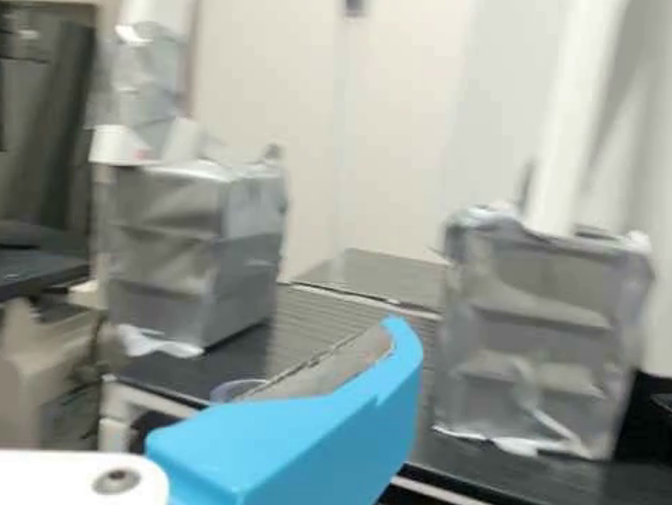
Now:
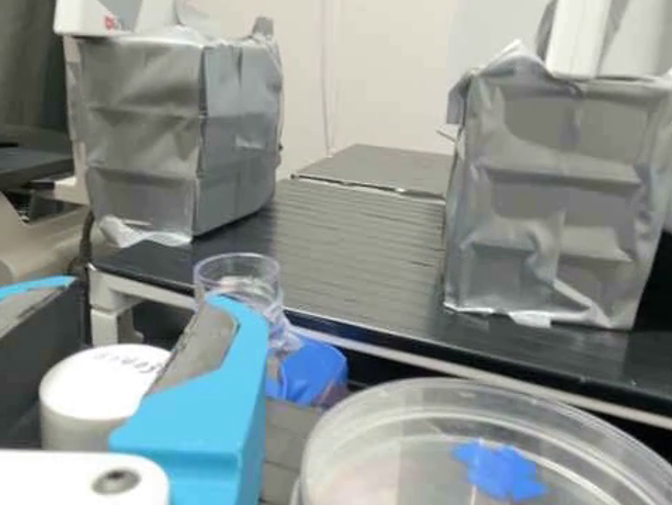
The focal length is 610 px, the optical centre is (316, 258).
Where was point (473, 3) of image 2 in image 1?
[460, 136]
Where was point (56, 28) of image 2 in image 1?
[93, 157]
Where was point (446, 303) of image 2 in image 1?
[437, 426]
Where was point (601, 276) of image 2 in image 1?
[577, 409]
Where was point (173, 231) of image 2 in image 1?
[184, 342]
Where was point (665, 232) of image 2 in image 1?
[636, 370]
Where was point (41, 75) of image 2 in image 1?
[48, 163]
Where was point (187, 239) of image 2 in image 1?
[197, 351]
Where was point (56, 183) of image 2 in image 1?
[73, 288]
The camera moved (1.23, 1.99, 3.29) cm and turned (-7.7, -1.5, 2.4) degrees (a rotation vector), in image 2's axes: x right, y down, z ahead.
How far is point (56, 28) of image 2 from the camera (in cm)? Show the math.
Same point in image 1: (93, 157)
Lens distortion: small
Without the rotation = (93, 157) rotated by (7.7, 1.5, -2.4) degrees = (99, 81)
Parallax in y = 81 - 28 = 53 px
Pixels from centre = 81 - 258 = -177 px
Depth = (focal length * move down - pixels from centre * move ahead) / parallax = (610 * 1.99 - (-177) * 3.29) / 53 = (1213.9 - (-582.33)) / 53 = 1796.23 / 53 = 33.9 cm
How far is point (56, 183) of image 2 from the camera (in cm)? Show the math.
Same point in image 1: (73, 288)
Lens distortion: small
Without the rotation = (73, 288) rotated by (7.7, 1.5, -2.4) degrees = (91, 216)
Parallax in x = 91 - 56 = 35 px
Pixels from centre = 91 - 316 = -225 px
Depth = (focal length * move right - pixels from centre * move ahead) / parallax = (610 * 1.23 - (-225) * 3.29) / 35 = (750.3 - (-740.25)) / 35 = 1490.55 / 35 = 42.6 cm
